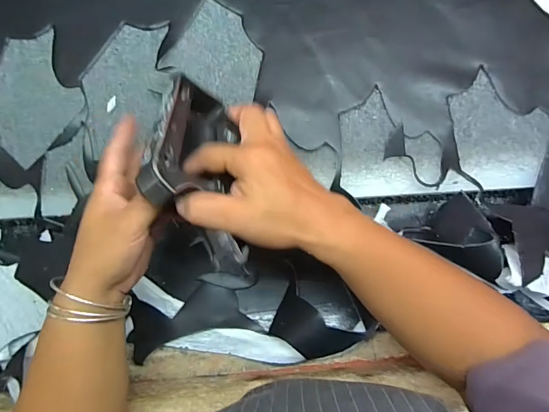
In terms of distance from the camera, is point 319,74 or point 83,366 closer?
point 83,366

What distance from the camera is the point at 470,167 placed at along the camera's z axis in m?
0.405

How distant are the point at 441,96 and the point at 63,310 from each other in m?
0.415

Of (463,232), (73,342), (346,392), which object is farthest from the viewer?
(463,232)

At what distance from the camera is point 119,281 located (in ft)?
1.019

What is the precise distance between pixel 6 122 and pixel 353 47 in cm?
38.7

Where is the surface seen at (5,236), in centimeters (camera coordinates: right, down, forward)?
(-31.7, 3.6, 44.8)

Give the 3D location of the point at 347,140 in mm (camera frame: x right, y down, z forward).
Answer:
(79, -71, 411)

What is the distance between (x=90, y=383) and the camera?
0.309m

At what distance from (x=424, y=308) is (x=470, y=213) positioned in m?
0.149

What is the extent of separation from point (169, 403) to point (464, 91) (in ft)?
1.484

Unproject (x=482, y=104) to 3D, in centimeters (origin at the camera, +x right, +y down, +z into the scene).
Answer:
(22.3, -10.9, 40.9)

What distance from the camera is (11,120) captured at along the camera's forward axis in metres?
0.418

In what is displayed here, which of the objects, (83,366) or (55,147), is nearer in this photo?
(83,366)

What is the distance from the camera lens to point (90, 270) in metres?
0.300

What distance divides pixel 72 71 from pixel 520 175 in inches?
19.61

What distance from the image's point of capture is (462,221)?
39.9 cm

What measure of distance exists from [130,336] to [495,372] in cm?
34.6

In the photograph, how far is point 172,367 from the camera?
0.422m

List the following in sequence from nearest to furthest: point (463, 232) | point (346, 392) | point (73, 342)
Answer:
point (346, 392), point (73, 342), point (463, 232)

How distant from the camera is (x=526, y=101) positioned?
40.8cm

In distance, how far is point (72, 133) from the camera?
1.369 feet

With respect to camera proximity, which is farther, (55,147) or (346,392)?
(55,147)
